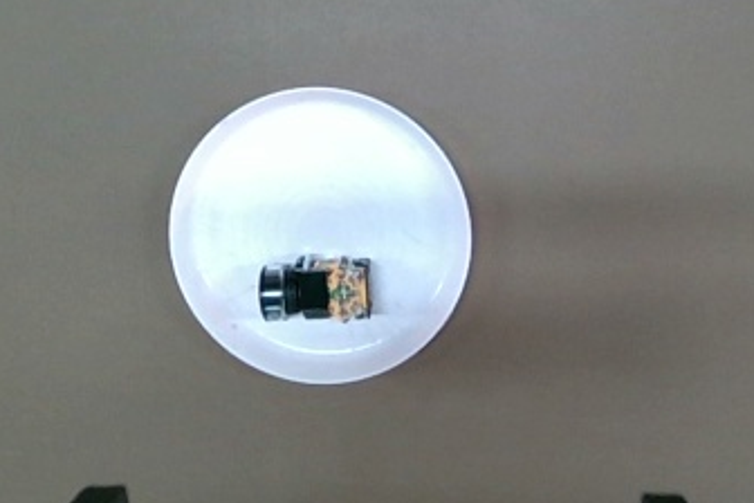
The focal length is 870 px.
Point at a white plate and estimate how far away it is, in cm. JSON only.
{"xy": [317, 171], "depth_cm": 53.8}
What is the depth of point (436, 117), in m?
0.535
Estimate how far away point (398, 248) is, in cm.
54.3
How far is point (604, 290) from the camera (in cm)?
55.1
